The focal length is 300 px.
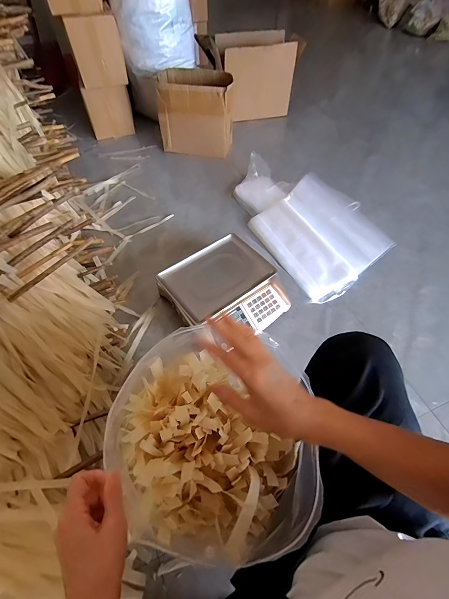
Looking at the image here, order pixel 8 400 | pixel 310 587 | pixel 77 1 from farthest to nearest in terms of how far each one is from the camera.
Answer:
pixel 77 1 > pixel 8 400 > pixel 310 587

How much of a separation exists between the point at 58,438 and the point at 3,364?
0.718 ft

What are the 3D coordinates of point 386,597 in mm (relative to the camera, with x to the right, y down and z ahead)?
(128, 235, 233)

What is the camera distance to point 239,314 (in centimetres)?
93.4

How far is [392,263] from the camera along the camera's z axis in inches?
42.67

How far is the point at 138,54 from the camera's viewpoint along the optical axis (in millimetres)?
1539

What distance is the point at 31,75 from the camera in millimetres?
1817

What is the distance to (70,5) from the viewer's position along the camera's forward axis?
1.224 metres

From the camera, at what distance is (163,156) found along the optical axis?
63.31 inches

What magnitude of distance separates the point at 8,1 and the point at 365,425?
2.321 meters

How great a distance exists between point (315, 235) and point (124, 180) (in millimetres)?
940

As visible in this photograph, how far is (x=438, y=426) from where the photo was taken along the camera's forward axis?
0.796 metres

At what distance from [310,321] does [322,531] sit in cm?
65.1

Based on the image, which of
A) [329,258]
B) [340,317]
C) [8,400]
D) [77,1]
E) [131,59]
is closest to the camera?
[8,400]

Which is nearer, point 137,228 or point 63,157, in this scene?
point 63,157

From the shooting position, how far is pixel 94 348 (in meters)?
0.782

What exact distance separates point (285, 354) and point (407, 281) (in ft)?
1.750

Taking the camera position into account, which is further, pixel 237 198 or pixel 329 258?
pixel 237 198

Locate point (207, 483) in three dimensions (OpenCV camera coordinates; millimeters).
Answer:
(-25, 273, 439)

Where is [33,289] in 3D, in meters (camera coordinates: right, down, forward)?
(-0.476, -0.025, 0.737)

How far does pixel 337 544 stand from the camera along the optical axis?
380mm

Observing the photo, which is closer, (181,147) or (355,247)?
(355,247)

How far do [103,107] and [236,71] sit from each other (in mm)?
768
